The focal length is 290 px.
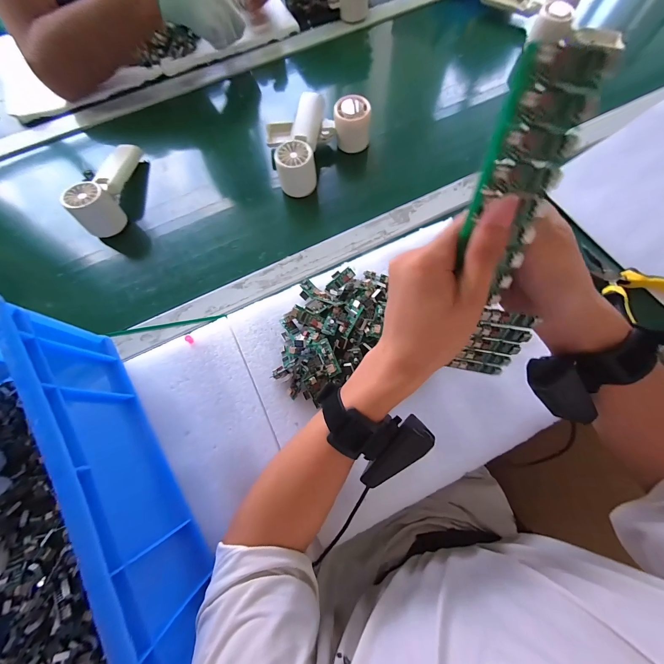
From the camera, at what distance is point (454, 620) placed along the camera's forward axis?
19.2 cm

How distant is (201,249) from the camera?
16.73 inches

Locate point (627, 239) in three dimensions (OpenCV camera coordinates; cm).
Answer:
(43.5, -13.5, 42.4)

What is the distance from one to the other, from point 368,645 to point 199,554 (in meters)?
0.17

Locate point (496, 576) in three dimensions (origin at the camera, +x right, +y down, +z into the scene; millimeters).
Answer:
(134, 199, 236)

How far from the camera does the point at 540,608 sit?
0.615 ft

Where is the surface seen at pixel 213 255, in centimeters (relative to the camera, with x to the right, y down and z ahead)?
(-17.2, -11.2, 41.8)

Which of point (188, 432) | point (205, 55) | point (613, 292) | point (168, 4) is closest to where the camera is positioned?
point (188, 432)

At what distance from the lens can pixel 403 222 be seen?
428mm

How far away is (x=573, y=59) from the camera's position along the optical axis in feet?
0.44

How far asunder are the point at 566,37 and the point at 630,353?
0.65 m

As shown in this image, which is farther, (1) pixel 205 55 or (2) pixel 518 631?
(1) pixel 205 55

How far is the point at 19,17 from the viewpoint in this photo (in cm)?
43.4

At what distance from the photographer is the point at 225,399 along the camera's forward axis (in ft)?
1.07

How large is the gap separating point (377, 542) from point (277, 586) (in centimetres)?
22.7

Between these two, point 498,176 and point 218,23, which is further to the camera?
point 218,23

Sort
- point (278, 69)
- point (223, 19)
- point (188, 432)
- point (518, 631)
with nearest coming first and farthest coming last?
point (518, 631), point (188, 432), point (223, 19), point (278, 69)

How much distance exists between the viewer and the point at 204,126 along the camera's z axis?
2.737 ft

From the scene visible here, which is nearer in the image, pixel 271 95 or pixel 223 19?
pixel 223 19

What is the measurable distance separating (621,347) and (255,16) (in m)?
0.79

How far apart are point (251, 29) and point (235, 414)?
0.70 m

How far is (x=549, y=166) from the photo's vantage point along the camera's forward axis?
16.0 cm

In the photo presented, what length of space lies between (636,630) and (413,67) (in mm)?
1157
